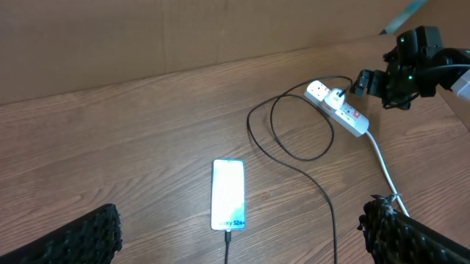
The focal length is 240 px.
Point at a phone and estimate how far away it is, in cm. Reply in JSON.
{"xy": [228, 210], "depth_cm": 53.0}
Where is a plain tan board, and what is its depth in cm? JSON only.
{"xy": [449, 19], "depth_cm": 77.6}
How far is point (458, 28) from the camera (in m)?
0.760
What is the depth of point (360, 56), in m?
0.844
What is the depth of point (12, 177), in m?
0.481
